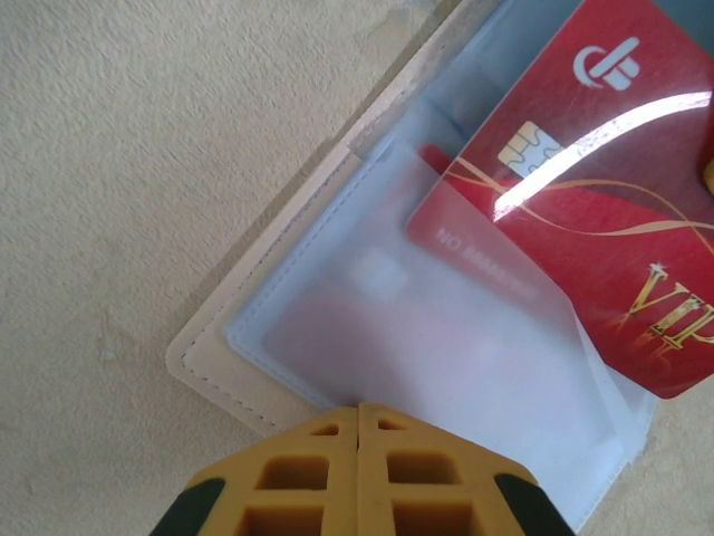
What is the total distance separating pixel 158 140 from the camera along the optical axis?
0.271ft

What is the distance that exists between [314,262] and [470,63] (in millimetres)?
52

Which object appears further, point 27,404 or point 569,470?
point 569,470

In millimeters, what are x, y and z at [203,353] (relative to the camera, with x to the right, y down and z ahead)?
(-32, 19, 93)

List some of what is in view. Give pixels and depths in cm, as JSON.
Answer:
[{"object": "beige backing", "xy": [212, 364], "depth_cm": 9.4}]

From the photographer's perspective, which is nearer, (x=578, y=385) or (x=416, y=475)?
(x=416, y=475)

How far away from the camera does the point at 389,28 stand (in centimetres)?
8.6

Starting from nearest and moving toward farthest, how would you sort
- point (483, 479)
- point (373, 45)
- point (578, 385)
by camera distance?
point (483, 479) < point (373, 45) < point (578, 385)

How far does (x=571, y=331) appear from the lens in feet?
0.332

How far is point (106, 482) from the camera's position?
9.5 centimetres

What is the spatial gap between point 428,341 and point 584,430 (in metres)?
0.052

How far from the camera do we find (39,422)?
0.090 m

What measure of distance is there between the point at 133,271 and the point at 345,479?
5.7 centimetres

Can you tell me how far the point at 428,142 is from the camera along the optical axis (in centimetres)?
8.9

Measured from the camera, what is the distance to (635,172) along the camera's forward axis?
3.18 inches

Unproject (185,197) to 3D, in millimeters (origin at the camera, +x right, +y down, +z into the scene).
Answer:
(-33, -13, 86)

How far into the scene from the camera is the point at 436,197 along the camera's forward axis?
86mm
